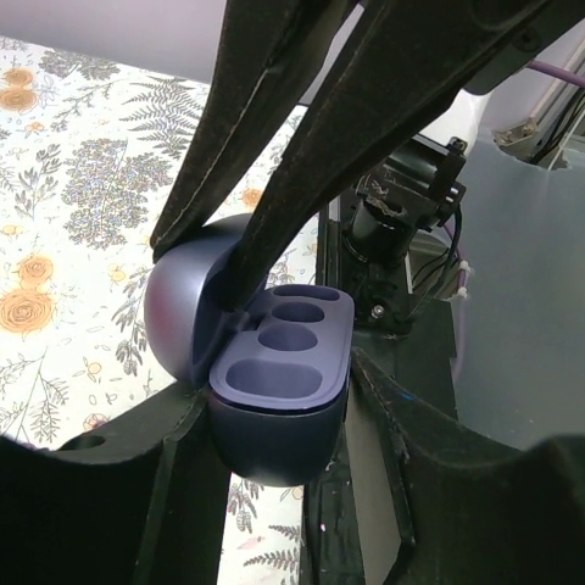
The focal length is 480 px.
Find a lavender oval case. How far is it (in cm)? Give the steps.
Position in the image: (278, 377)
Endpoints: (210, 378), (346, 390)
Span in pixels = sqrt((346 - 210)**2 + (390 - 378)**2) = 137 px
True span ~ 2.7 cm
Distance from the camera = focal length * true span / span in pixels = 480 * 2.7 / 137 = 9.5 cm
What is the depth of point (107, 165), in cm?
48.8
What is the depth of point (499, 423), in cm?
41.4
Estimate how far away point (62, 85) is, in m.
0.55
